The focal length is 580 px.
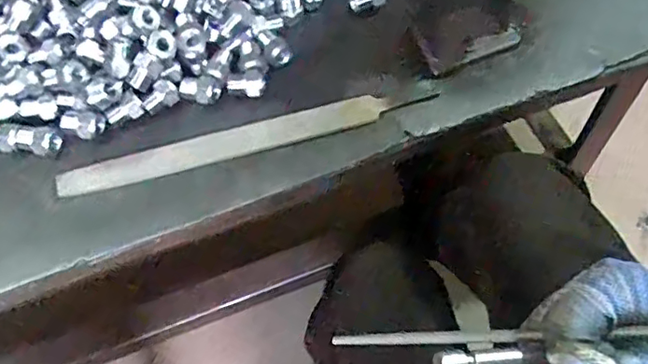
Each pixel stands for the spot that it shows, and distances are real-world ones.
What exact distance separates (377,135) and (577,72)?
17.8 centimetres

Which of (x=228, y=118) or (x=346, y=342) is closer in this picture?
(x=346, y=342)

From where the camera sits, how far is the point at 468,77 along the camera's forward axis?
47.7cm

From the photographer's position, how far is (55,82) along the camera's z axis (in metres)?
0.454

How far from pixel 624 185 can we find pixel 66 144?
964 millimetres

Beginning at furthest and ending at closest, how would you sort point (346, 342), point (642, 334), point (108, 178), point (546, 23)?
point (546, 23) → point (108, 178) → point (346, 342) → point (642, 334)

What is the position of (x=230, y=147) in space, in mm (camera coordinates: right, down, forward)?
(-73, -27, 450)

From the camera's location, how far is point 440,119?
1.513ft

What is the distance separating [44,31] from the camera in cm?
47.1

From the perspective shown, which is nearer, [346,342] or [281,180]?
[346,342]

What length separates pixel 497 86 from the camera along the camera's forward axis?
479mm

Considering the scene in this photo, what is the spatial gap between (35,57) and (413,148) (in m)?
0.310

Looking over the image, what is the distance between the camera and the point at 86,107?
17.87 inches

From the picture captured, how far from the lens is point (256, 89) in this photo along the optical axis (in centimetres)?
46.2

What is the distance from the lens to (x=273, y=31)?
1.627 ft

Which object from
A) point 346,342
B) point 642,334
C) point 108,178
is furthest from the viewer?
point 108,178

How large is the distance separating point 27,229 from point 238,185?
0.166 metres

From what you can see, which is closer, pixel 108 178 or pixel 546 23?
pixel 108 178

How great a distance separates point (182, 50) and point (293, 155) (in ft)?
0.401

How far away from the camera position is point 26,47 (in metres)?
0.460

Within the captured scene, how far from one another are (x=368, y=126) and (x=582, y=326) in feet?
0.774

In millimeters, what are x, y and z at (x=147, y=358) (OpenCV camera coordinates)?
(-282, 283, 928)

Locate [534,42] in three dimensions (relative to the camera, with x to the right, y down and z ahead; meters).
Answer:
(0.179, -0.119, 0.493)
